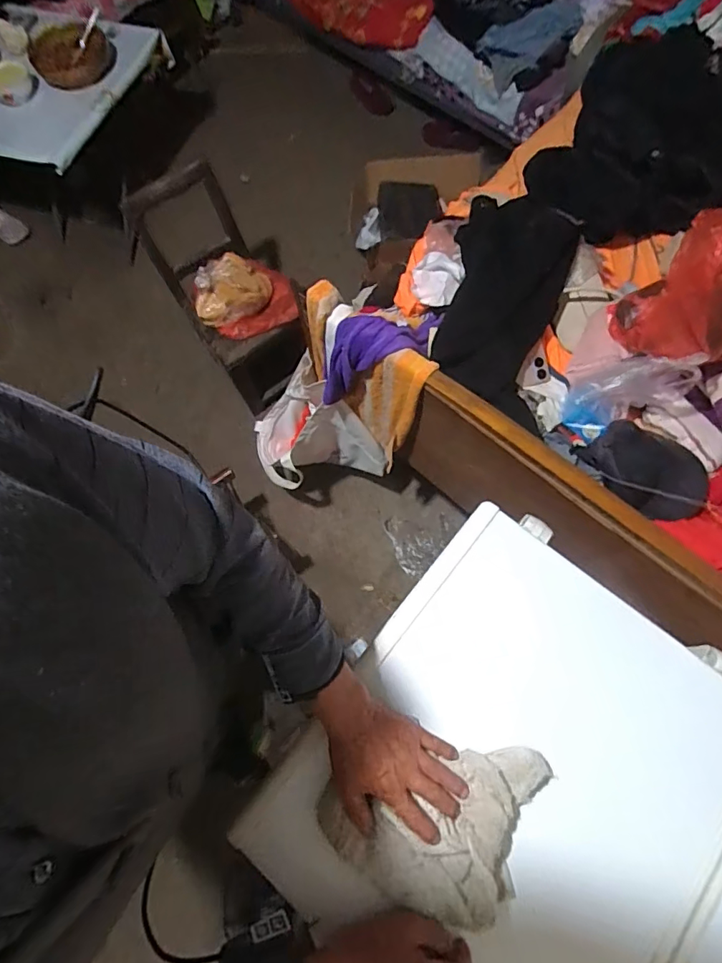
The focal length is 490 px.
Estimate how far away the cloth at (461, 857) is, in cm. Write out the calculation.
Endpoints: (325, 787), (544, 787)
Physical span ≈ 23.5 cm
Span in pixels = 544 - 325 = 219 px
Depth = focal length * physical span / span in pixels = 490 * 23.5 / 219 = 52.6 cm
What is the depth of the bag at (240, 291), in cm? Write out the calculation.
Endpoints: (194, 301), (297, 301)
Physical span ≈ 28.4 cm
Span in pixels = 297 - 194 = 103 px
Depth = focal length * physical span / span in pixels = 490 * 28.4 / 103 = 135.1 cm
